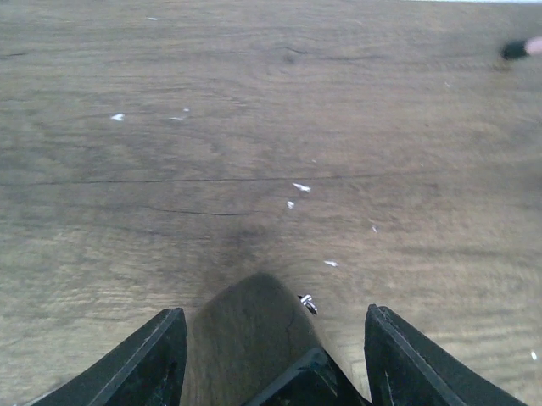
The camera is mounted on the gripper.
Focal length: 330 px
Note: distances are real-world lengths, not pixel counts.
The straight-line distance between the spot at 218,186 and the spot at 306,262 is 101 millimeters.
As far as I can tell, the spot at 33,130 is 305 millimeters from the camera.
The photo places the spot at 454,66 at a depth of 354 millimeters.
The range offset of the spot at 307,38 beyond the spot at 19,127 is 52 millimeters.
